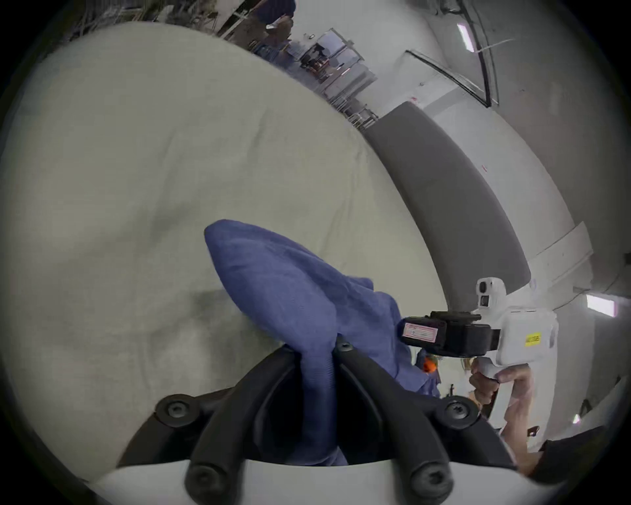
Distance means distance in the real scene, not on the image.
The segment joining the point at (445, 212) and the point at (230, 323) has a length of 108.9 cm.
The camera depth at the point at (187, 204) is 15.1 cm.
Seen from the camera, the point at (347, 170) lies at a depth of 51.7 cm.
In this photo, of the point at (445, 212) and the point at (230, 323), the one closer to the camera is the point at (230, 323).
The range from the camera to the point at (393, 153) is 110.4 cm.
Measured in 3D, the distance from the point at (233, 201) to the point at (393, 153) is 127.6 cm.
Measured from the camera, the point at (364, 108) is 488.9 cm away.
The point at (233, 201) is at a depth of 19.0 cm.
